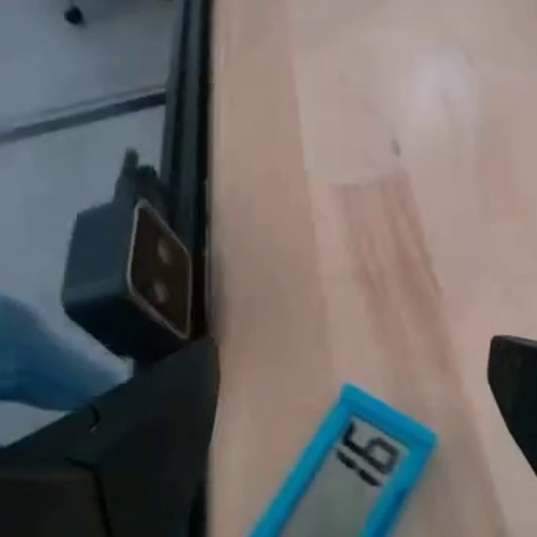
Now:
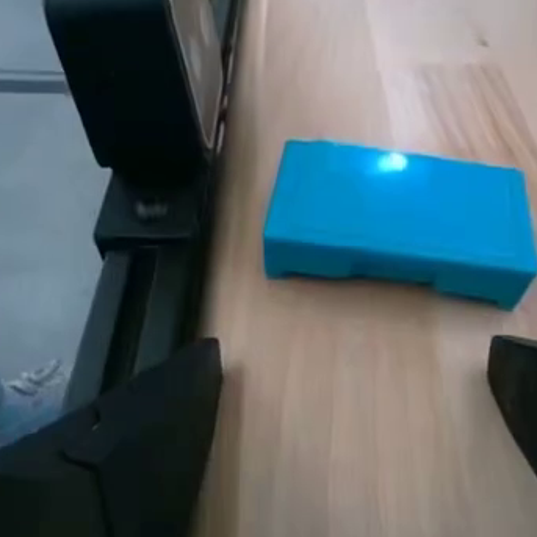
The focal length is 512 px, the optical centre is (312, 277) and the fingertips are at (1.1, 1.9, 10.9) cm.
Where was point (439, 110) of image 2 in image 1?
[356, 239]
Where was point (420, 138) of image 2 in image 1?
[341, 271]
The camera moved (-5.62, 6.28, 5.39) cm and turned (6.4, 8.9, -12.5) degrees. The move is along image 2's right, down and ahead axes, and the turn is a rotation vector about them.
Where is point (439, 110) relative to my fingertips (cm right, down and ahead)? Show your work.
Same point in image 1: (356, 239)
Lens distortion: small
Without the rotation = (356, 239) rotated by (-6.4, -8.9, 12.5) degrees = (278, 298)
Shift in y = 298 - 110 = 188 px
Pixels from centre = 298 - 277 = 21 px
Depth = (focal length * move down - pixels from centre * move ahead) / shift = (512 * 6.28 - 21 * 5.39) / 188 = (3215.36 - 113.19) / 188 = 3102.17 / 188 = 16.5 cm
Right of the camera = (x - centre x) * depth / focal length = (439 - 312) * 16.5 / 512 = 4.1 cm
Down from the camera = (y - centre y) * depth / focal length = (110 - 277) * 16.5 / 512 = -5.4 cm
Offset = (right, down, depth) - fingertips = (4.1, -5.4, 16.5) - (1.1, 1.9, 10.9) = (3.0, -7.3, 5.6) cm
Between the fingers? no
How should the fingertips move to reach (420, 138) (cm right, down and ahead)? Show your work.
Same point in image 1: (341, 271)
Lens distortion: small
Without the rotation = (341, 271) rotated by (-6.4, -8.9, 12.5) degrees = (256, 326)
Shift in y = 326 - 138 = 188 px
Pixels from centre = 326 - 277 = 49 px
Depth = (focal length * move down - pixels from centre * move ahead) / shift = (512 * 6.28 - 49 * 5.39) / 188 = (3215.36 - 264.11) / 188 = 2951.25 / 188 = 15.7 cm
Right of the camera = (x - centre x) * depth / focal length = (420 - 312) * 15.7 / 512 = 3.3 cm
Down from the camera = (y - centre y) * depth / focal length = (138 - 277) * 15.7 / 512 = -4.3 cm
Offset = (right, down, depth) - fingertips = (3.3, -4.3, 15.7) - (1.1, 1.9, 10.9) = (2.2, -6.2, 4.8) cm
Between the fingers? no
